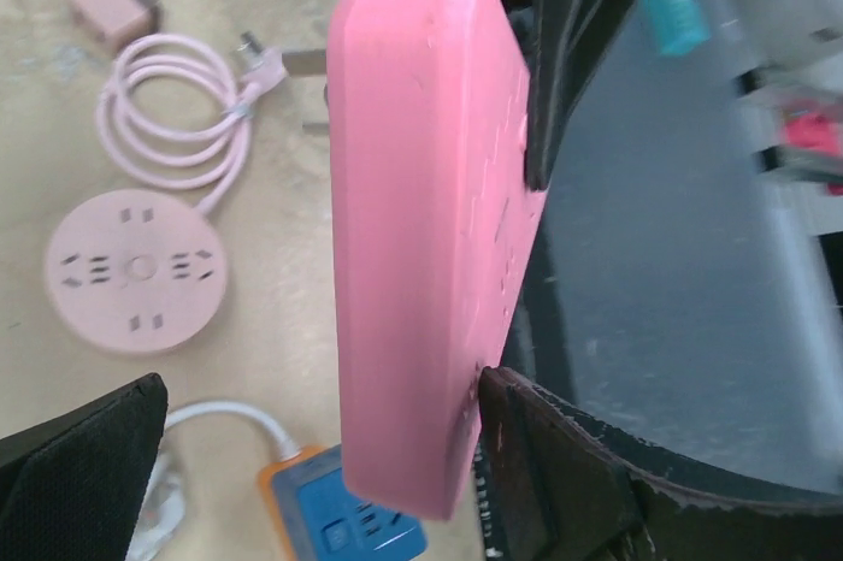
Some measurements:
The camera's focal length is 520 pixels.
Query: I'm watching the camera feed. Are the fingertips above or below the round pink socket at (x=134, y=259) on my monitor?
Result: below
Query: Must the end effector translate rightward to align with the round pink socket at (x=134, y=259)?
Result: no
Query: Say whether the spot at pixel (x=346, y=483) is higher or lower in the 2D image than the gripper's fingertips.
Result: lower
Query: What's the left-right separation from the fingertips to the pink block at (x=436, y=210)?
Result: right by 2.4 centimeters
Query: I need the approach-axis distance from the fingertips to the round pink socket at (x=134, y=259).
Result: 13.8 centimeters
